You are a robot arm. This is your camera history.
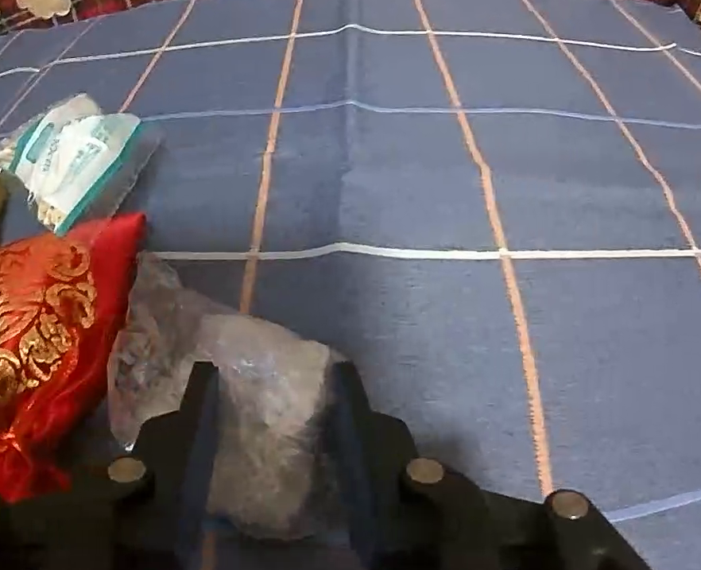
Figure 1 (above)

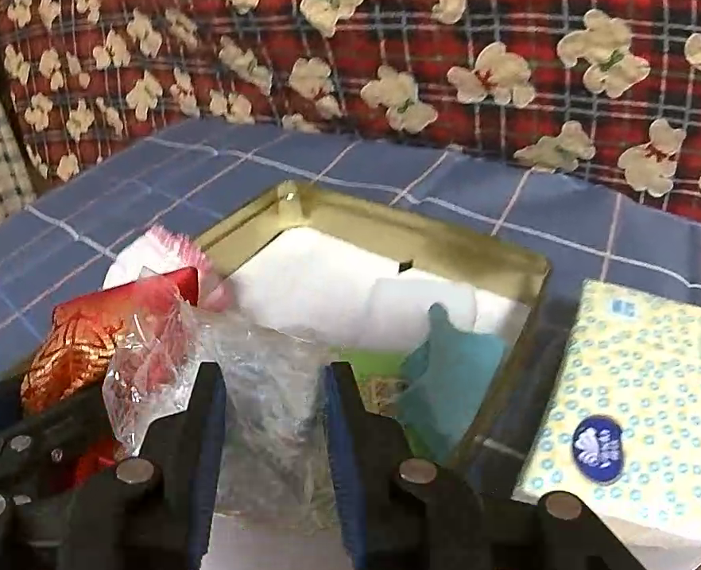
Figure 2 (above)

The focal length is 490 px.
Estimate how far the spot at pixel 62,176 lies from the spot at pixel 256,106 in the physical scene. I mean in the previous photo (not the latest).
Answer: It's about 11.3 cm.
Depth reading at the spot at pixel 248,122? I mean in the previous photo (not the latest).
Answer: Estimated at 21.6 cm.
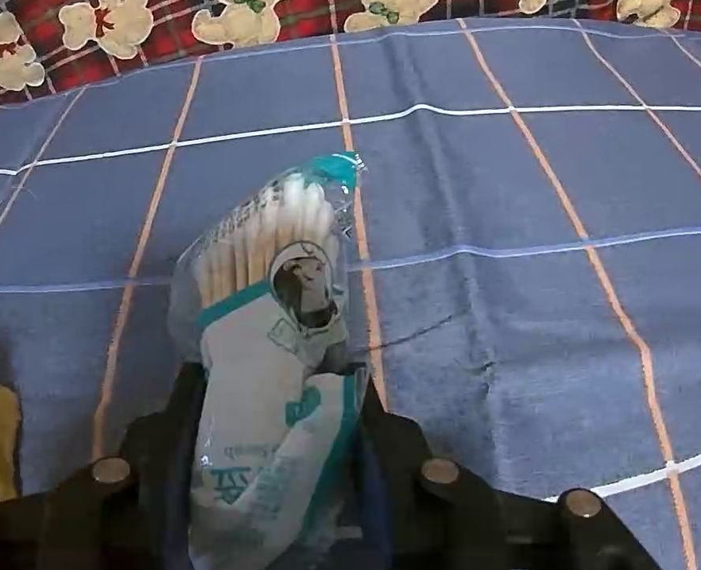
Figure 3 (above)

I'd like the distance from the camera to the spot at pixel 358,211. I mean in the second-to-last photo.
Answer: Roughly 32.0 cm.
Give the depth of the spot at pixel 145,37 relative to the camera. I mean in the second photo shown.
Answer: Somewhere near 57.2 cm.
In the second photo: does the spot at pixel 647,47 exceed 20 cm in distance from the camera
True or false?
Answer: True.
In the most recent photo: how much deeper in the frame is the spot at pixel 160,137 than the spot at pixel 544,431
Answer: The spot at pixel 160,137 sits 10.6 cm further back.
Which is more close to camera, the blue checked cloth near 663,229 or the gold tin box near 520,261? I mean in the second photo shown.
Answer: It looks like the gold tin box is nearer.
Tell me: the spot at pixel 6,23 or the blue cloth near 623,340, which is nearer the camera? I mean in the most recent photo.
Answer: The blue cloth near 623,340 is closer.
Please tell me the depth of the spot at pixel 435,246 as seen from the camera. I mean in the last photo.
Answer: I'd say 17.6 cm.
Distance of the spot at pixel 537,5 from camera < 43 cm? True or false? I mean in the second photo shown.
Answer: True.
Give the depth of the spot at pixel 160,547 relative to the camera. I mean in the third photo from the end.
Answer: Estimated at 6.2 cm.
